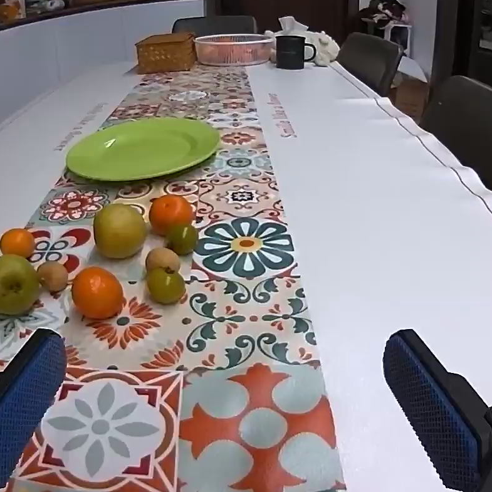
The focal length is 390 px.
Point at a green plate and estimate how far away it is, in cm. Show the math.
Position in the image: (144, 148)
Endpoints: (66, 161), (219, 137)
Apparent span = √((219 − 66)² + (161 − 137)²) = 155 px
Physical span ≈ 22.0 cm
Depth = focal length × physical span ÷ apparent span = 390 × 22.0 ÷ 155 = 55.4 cm
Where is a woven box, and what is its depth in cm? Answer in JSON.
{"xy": [162, 52], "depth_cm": 104.8}
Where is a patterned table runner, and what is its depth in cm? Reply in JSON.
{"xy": [182, 468], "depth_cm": 18.2}
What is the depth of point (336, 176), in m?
0.47
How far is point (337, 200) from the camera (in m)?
0.42
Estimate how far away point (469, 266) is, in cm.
31.3
